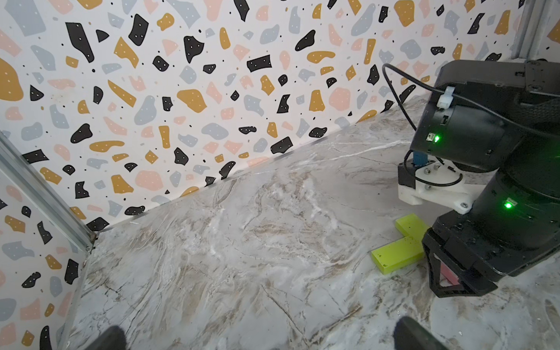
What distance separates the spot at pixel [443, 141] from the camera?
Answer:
212 mm
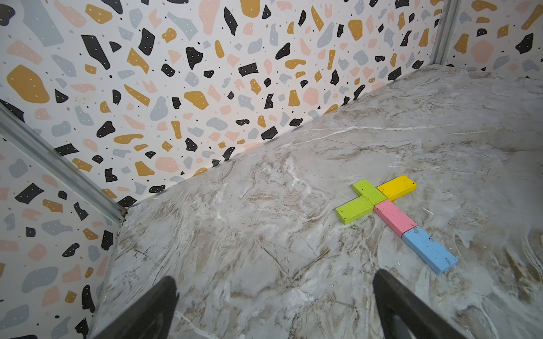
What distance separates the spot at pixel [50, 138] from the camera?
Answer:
420 mm
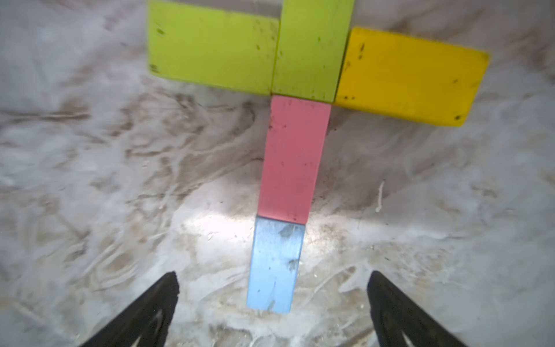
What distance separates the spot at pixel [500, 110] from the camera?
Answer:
100 mm
